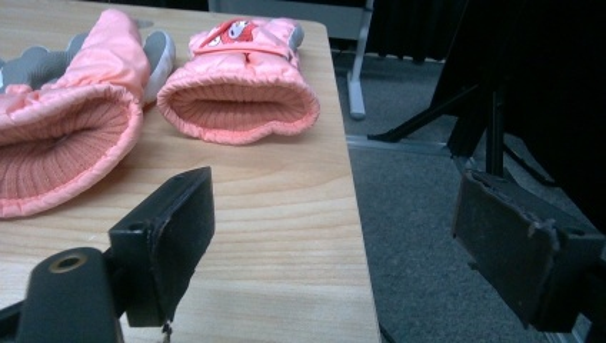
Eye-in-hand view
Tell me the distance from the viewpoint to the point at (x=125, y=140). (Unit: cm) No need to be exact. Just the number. 15
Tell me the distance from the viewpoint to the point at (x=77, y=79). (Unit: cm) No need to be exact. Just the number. 18
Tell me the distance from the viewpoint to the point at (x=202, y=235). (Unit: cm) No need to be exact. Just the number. 8
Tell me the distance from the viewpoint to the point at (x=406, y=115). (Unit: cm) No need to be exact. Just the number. 152
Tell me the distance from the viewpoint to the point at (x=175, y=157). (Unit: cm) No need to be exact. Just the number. 20
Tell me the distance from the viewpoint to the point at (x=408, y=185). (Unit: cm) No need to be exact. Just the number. 112
